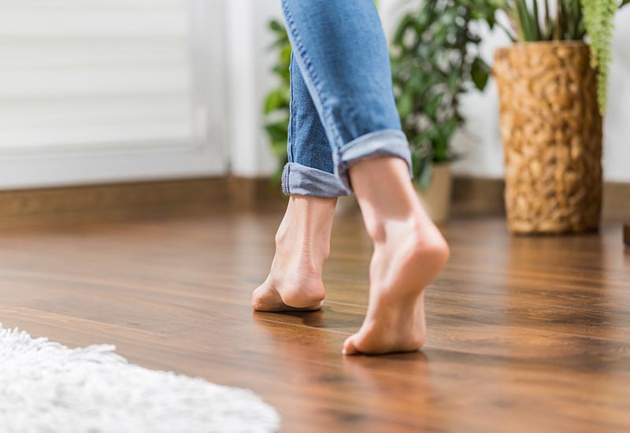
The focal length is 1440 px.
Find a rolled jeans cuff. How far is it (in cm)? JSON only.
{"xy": [372, 150], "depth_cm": 186.0}
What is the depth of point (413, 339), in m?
1.984
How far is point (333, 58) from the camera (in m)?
1.885
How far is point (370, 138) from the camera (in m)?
1.864
